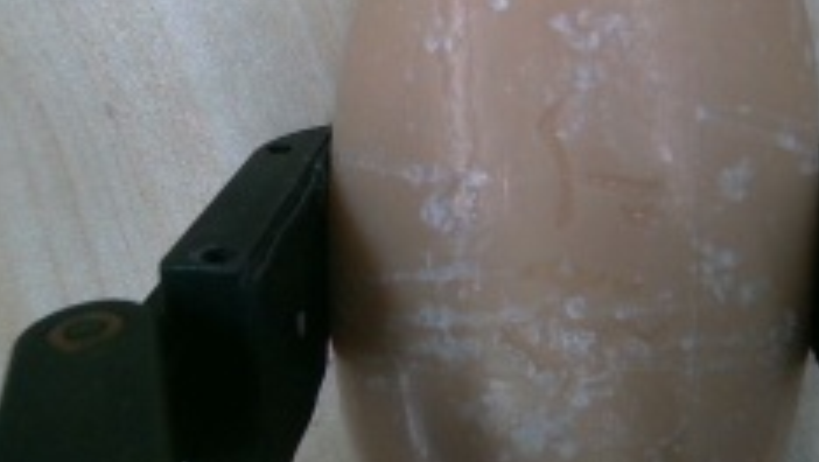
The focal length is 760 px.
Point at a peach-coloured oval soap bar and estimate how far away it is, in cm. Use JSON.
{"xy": [575, 169], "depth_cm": 6.9}
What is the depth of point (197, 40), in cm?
10.5
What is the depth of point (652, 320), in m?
0.070
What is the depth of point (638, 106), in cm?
7.0
